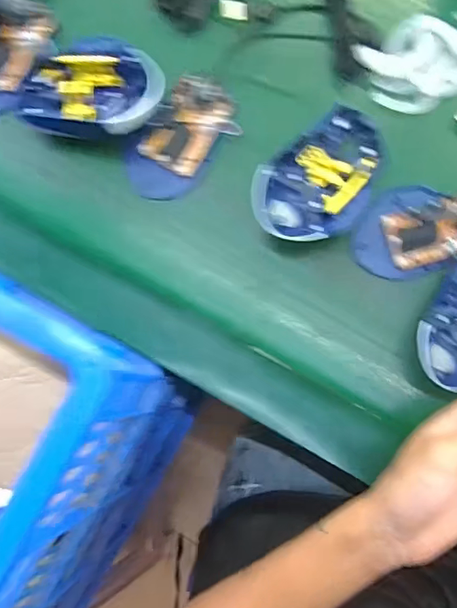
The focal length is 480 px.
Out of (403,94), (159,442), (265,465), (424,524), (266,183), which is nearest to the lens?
(424,524)

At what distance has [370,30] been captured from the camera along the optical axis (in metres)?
0.42

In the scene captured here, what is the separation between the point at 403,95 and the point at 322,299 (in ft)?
0.60

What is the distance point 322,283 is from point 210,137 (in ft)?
0.51

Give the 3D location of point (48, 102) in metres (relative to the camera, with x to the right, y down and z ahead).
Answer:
(-0.144, -0.161, 0.437)

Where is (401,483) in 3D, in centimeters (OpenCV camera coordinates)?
(10.4, 10.8, 27.0)

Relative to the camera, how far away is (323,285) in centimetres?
39.9

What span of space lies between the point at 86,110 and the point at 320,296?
0.803 feet

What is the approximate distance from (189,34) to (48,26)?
11.8 centimetres

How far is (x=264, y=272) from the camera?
40.7 centimetres

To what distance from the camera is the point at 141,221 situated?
1.400 ft

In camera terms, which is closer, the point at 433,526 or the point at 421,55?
the point at 433,526

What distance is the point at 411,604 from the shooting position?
35.8cm

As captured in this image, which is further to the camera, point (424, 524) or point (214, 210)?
point (214, 210)

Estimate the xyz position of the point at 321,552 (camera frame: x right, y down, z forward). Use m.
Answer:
(0.062, 0.165, 0.298)

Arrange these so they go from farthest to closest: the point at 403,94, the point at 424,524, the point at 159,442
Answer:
the point at 159,442
the point at 403,94
the point at 424,524

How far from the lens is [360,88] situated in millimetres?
426

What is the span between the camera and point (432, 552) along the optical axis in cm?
29.1

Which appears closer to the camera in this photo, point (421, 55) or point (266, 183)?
point (266, 183)

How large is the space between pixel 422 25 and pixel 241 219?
0.729 ft

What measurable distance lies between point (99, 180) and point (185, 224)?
85mm

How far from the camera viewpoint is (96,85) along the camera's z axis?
435mm

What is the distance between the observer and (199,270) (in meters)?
0.41
